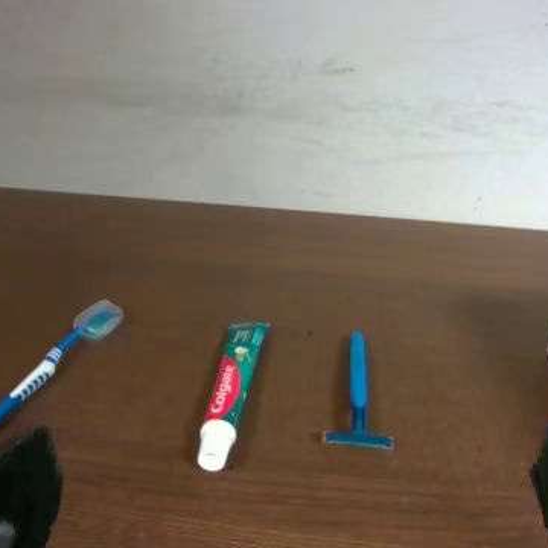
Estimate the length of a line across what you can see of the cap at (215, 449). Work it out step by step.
True span ≈ 2.8 cm
Endpoints: (213, 471), (220, 420)
Span in the image = √((220 − 213)² + (471 − 420)²) = 51 px
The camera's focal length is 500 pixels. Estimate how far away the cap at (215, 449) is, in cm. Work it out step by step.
Distance = focal length × true span ÷ span in the image = 500 × 2.8 ÷ 51 = 27.5 cm
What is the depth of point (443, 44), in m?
0.517
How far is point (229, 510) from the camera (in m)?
0.267
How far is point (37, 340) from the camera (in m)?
0.384
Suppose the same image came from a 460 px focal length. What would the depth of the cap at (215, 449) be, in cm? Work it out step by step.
Distance = focal length × true span ÷ span in the image = 460 × 2.8 ÷ 51 = 25.3 cm
